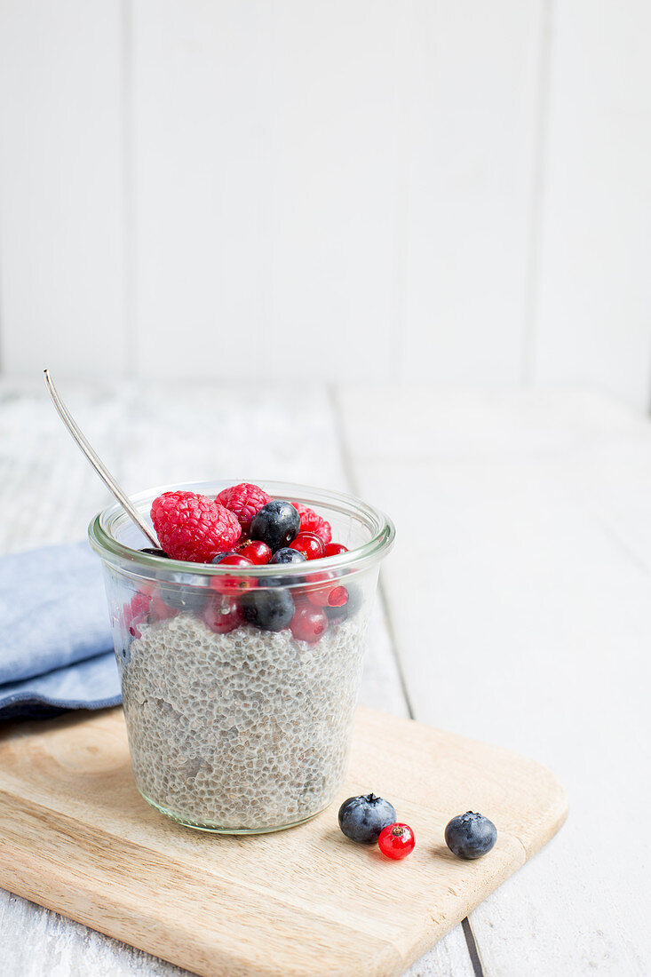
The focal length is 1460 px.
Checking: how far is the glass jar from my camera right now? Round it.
Approx. 0.41m
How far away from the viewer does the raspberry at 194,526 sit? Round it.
Approx. 0.42m
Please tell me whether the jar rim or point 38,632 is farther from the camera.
Point 38,632
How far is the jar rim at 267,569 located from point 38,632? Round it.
Approx. 0.13m
